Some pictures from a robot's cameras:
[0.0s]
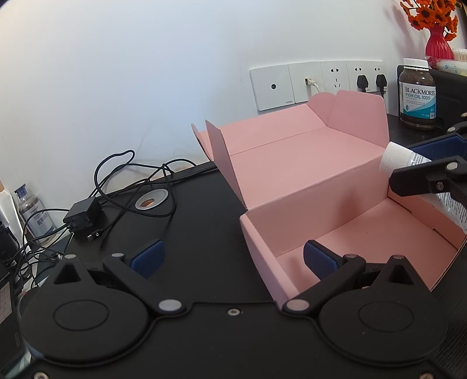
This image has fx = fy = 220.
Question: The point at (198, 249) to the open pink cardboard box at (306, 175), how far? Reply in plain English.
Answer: Around 0.13m, point to point.

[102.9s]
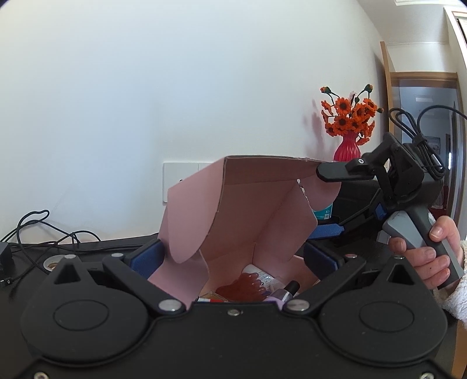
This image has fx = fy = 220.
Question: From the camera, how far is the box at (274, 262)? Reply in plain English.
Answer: It's about 0.25m away.

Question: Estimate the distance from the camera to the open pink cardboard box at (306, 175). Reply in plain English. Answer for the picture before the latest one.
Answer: Estimated at 0.18m.

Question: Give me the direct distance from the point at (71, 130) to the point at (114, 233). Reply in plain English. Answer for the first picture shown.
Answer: Approximately 0.25m.

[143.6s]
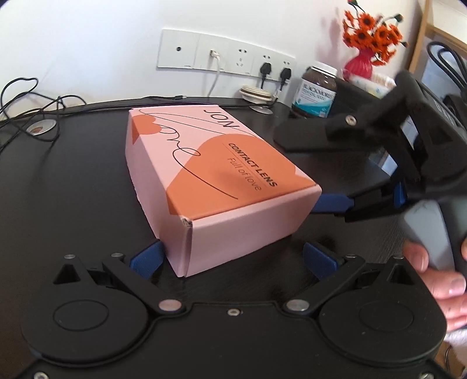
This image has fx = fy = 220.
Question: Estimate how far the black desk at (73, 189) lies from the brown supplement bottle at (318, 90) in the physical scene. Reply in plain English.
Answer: ~0.53m

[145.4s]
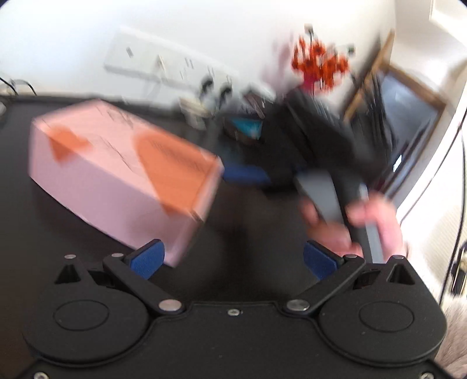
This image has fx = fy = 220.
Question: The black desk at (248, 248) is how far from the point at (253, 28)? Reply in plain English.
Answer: 0.65m

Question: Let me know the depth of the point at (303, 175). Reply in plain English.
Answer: About 0.20m.

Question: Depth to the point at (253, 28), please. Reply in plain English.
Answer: 0.55m or so.

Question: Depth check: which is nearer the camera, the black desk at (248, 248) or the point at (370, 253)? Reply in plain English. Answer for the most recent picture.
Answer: The closer one is the point at (370, 253).

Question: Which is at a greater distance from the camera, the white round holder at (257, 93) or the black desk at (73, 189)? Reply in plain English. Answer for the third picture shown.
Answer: The white round holder is more distant.

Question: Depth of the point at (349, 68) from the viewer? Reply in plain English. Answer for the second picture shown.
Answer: Close to 0.97m.

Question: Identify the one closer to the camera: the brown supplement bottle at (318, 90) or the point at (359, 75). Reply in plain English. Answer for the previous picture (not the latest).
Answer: The nearer one is the brown supplement bottle at (318, 90).

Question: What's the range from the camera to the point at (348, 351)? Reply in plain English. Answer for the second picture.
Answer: I'd estimate 0.04m.

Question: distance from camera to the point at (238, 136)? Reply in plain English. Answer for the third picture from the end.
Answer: Close to 0.58m.

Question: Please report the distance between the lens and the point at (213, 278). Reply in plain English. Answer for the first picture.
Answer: Roughly 0.18m from the viewpoint.

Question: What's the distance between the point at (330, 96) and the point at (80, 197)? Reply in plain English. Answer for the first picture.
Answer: Somewhere around 0.51m.

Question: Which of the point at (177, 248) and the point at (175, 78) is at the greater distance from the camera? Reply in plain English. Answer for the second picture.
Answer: The more distant is the point at (175, 78).

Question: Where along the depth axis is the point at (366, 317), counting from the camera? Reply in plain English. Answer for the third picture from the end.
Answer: Its depth is about 0.05m.

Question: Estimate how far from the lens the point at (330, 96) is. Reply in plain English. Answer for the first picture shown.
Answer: About 0.25m.

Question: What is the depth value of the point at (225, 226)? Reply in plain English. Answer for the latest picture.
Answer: The depth is 0.27m.

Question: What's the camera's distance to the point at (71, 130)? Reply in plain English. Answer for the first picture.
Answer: About 0.34m.

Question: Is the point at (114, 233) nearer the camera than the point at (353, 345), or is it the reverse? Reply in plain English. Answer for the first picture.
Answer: Pretty sure it's the point at (353, 345).

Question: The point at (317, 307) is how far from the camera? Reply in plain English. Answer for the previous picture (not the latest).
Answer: I'd estimate 0.06m.

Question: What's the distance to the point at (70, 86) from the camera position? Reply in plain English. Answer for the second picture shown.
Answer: That's 0.31m.

